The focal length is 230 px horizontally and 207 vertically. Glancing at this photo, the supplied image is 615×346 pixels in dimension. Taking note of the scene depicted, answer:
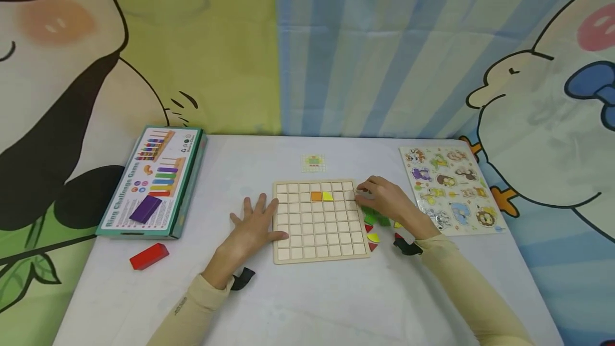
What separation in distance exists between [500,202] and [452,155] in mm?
193

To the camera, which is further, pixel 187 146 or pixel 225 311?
pixel 187 146

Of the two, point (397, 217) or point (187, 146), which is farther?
point (187, 146)

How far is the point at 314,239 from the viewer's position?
52.9cm

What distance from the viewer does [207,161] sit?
0.601 meters

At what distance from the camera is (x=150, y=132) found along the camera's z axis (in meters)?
0.578

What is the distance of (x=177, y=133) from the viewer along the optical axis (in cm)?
58.0

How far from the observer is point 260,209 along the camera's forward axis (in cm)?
50.9

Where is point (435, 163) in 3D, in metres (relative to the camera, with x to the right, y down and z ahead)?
(0.379, -0.035, 0.676)

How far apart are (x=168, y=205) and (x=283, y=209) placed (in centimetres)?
25.2

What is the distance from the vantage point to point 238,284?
0.421 meters

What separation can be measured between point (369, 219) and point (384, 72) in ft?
1.278

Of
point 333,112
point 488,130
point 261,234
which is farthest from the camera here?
point 488,130

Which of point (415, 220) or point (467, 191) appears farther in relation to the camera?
point (467, 191)

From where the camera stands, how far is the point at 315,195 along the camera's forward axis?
58.4 cm

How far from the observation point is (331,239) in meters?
0.534

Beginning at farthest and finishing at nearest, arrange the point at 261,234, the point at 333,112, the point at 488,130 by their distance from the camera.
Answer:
the point at 488,130 > the point at 333,112 > the point at 261,234

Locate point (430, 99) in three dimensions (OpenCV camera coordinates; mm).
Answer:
(318, -217, 594)

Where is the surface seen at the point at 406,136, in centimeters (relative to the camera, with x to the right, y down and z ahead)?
(31.2, -13.2, 72.3)

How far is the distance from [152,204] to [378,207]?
0.480 meters

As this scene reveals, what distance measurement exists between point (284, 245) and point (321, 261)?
0.094 metres

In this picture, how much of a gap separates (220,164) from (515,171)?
2.616 feet

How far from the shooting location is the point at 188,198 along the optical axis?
537 mm
